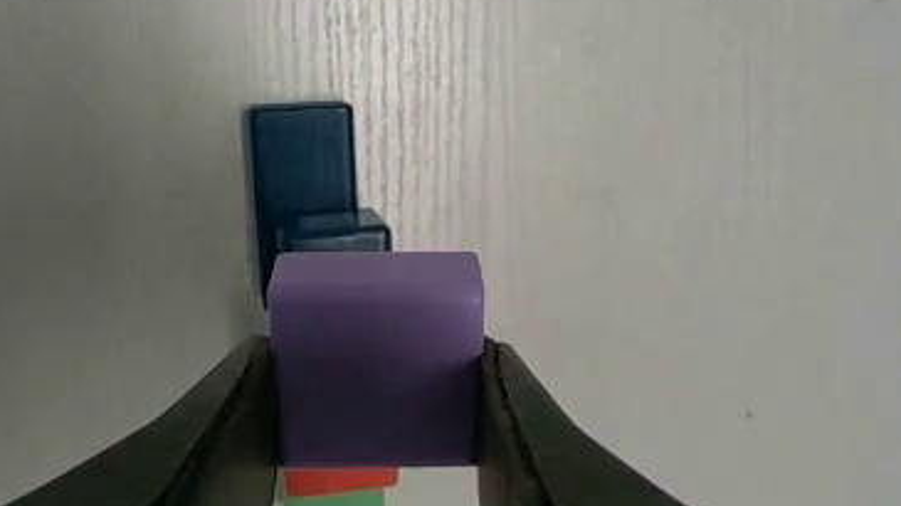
- For a grab at the centre of this view, which way should the robot correct to get the blue block at (x=299, y=141), right or left?
- Left.
- Cutting away the image from the bottom up, is the purple block at (x=376, y=331) gone before the blue block at (x=299, y=141)?
- Yes.
- Plotting raw top-origin pixel (x, y) centers on a standard y-up chart, which point sits nearer the chart's top, the purple block at (x=376, y=331) or the blue block at (x=299, y=141)?
- The purple block.
